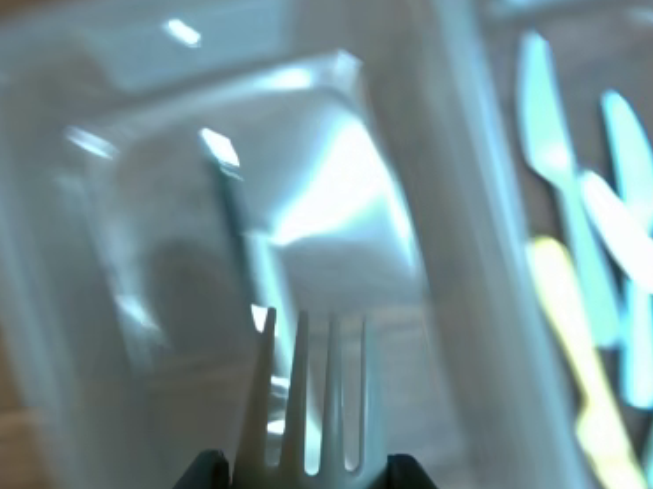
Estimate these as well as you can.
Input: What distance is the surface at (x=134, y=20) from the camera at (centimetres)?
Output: 30.1
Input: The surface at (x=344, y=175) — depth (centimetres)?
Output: 31.4
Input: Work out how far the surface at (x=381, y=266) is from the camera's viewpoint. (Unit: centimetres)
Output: 31.6
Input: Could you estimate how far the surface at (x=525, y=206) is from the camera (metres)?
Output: 0.322
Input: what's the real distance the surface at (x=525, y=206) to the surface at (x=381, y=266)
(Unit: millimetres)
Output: 87
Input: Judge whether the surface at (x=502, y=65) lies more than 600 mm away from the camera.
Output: no
